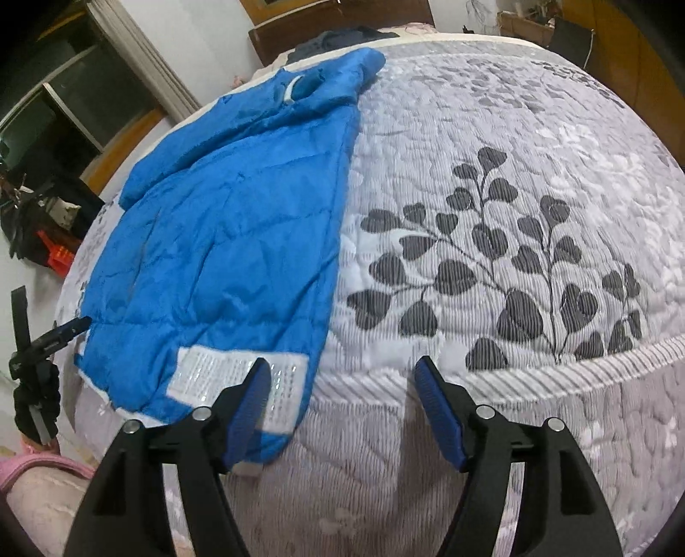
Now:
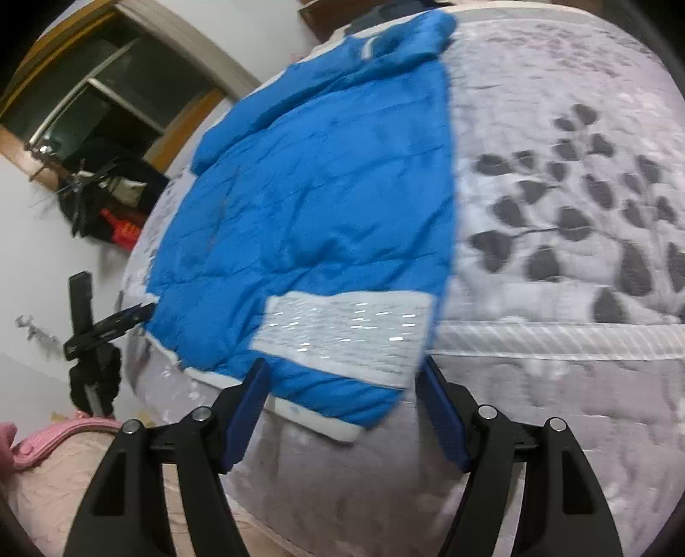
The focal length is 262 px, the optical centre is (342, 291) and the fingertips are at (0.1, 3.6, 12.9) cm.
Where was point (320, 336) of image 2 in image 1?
[218, 387]
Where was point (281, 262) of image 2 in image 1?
[187, 316]
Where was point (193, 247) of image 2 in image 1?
[117, 290]
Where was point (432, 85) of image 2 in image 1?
[335, 137]
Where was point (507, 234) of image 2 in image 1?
[383, 292]
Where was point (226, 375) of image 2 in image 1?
[150, 416]
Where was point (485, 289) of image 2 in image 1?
[359, 344]
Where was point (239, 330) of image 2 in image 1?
[157, 377]
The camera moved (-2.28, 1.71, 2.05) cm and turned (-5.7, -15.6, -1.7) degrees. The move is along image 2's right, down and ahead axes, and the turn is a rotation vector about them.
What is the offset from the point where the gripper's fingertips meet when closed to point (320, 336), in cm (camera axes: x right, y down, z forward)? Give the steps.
Same point in image 1: (218, 387)
Lens distortion: too large to triangulate
Depth by eye ≈ 13.6 cm
Right of the camera = (x - centre x) × depth / focal length = (320 - 342) × 13.6 / 262 = -1.1 cm
Down from the camera = (y - centre y) × depth / focal length = (336 - 291) × 13.6 / 262 = 2.3 cm
From the fingertips = (right, down, depth) - fingertips = (-1.1, 2.3, 13.6) - (0.1, 3.6, 12.9) = (-1.2, -1.3, 0.7) cm
Is that point where the fingertips would close? maybe
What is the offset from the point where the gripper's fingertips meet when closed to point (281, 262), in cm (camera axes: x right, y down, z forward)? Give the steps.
Same point in image 1: (187, 316)
Lens distortion: too large to triangulate
Depth by eye ≈ 17.4 cm
Right of the camera ≈ -4.2 cm
Down from the camera ≈ -2.0 cm
From the fingertips = (right, down, depth) - fingertips = (-4.2, -2.0, 17.4) - (0.1, 3.6, 12.9) = (-4.3, -5.6, 4.5) cm
Is that point where the fingertips would close? no
